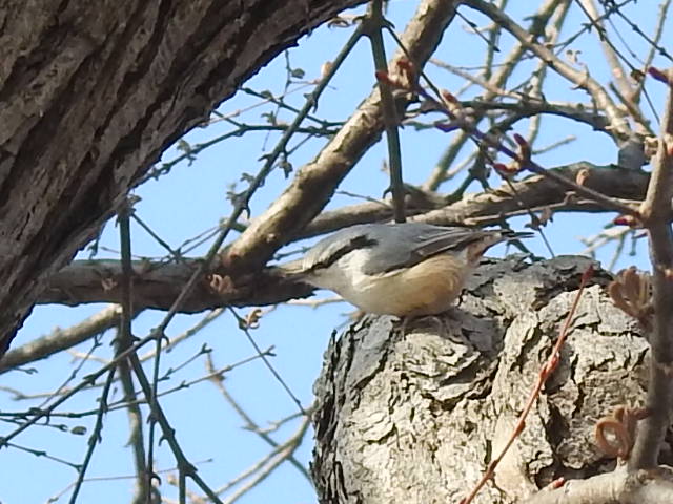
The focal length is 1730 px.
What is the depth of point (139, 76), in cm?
60.4
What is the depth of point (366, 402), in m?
0.77
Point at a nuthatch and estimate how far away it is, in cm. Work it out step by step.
Location: (398, 265)
Endpoints: (286, 271), (530, 235)
Size in pixels = sqrt((530 - 286)**2 + (271 - 235)**2) = 247 px
True size ~ 12.8 cm
Depth = focal length * true size / size in pixels = 1730 * 12.8 / 247 = 89.7 cm
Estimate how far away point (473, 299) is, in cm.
83.5
